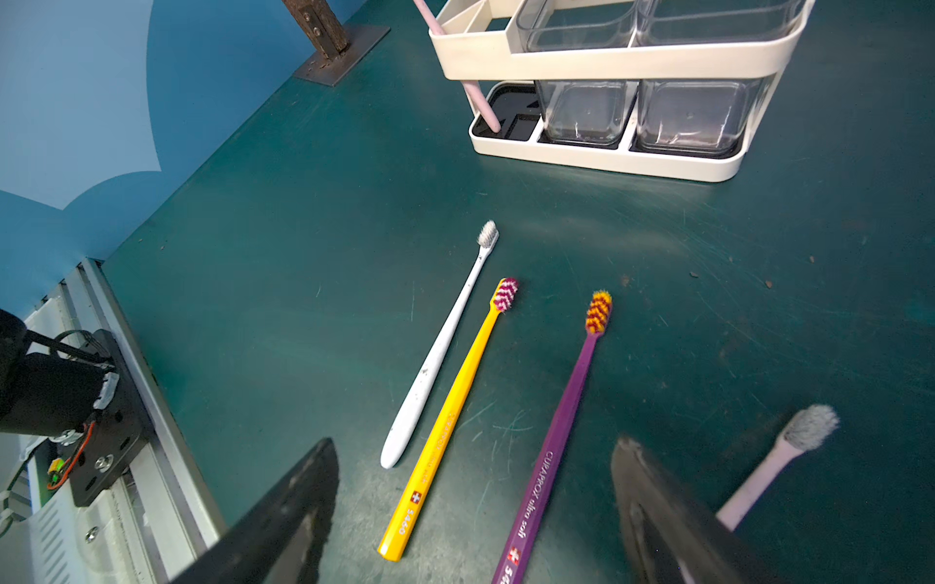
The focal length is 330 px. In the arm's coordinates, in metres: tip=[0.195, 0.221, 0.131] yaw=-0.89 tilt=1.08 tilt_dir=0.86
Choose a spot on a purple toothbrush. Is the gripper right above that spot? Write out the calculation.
Purple toothbrush: pixel (514, 558)
Spot straight below the gripper: (531, 483)
Gap right in the image ≈ -0.013 m
Gap up in the image ≈ -0.032 m
Image right, in the arm's axes = (cos(yaw), sin(yaw)) = (cos(-0.89), sin(-0.89)) = (0.629, -0.777)
Image up, in the arm's axes = (-sin(yaw), cos(yaw)) = (0.777, 0.629)
Move = gap right × image right + gap up × image up = -0.013 × (0.629, -0.777) + (-0.032) × (0.777, 0.629) = (-0.033, -0.010) m
New position = tip + move = (0.195, 0.221) + (-0.033, -0.010) = (0.162, 0.211) m
Distance to move = √((-0.033)² + (-0.010)²) = 0.034 m
Lined up (within 0.02 m)? 0.034 ≥ 0.02, so no
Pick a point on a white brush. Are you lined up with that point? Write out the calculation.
White brush: pixel (410, 410)
Spot straight below the gripper: (531, 483)
Gap right in the image ≈ -0.080 m
Gap up in the image ≈ 0.041 m
Image right, in the arm's axes = (cos(yaw), sin(yaw)) = (cos(-0.89), sin(-0.89)) = (0.629, -0.777)
Image up, in the arm's axes = (-sin(yaw), cos(yaw)) = (0.777, 0.629)
Move = gap right × image right + gap up × image up = -0.080 × (0.629, -0.777) + 0.041 × (0.777, 0.629) = (-0.018, 0.088) m
New position = tip + move = (0.195, 0.221) + (-0.018, 0.088) = (0.177, 0.309) m
Distance to move = √((-0.018)² + 0.088²) = 0.090 m
Lined up (within 0.02 m)? 0.090 ≥ 0.02, so no
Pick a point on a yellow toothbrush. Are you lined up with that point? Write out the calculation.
Yellow toothbrush: pixel (394, 542)
Spot straight below the gripper: (531, 483)
Gap right in the image ≈ -0.083 m
Gap up in the image ≈ -0.028 m
Image right, in the arm's axes = (cos(yaw), sin(yaw)) = (cos(-0.89), sin(-0.89)) = (0.629, -0.777)
Image up, in the arm's axes = (-sin(yaw), cos(yaw)) = (0.777, 0.629)
Move = gap right × image right + gap up × image up = -0.083 × (0.629, -0.777) + (-0.028) × (0.777, 0.629) = (-0.074, 0.047) m
New position = tip + move = (0.195, 0.221) + (-0.074, 0.047) = (0.121, 0.268) m
Distance to move = √((-0.074)² + 0.047²) = 0.088 m
Lined up (within 0.02 m)? 0.088 ≥ 0.02, so no
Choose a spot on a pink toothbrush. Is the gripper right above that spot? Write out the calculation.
Pink toothbrush: pixel (488, 116)
Spot straight below the gripper: (531, 483)
Gap right in the image ≈ -0.009 m
Gap up in the image ≈ 0.278 m
Image right, in the arm's axes = (cos(yaw), sin(yaw)) = (cos(-0.89), sin(-0.89)) = (0.629, -0.777)
Image up, in the arm's axes = (-sin(yaw), cos(yaw)) = (0.777, 0.629)
Move = gap right × image right + gap up × image up = -0.009 × (0.629, -0.777) + 0.278 × (0.777, 0.629) = (0.210, 0.182) m
New position = tip + move = (0.195, 0.221) + (0.210, 0.182) = (0.405, 0.403) m
Distance to move = √(0.210² + 0.182²) = 0.278 m
Lined up (within 0.02 m)? 0.278 ≥ 0.02, so no
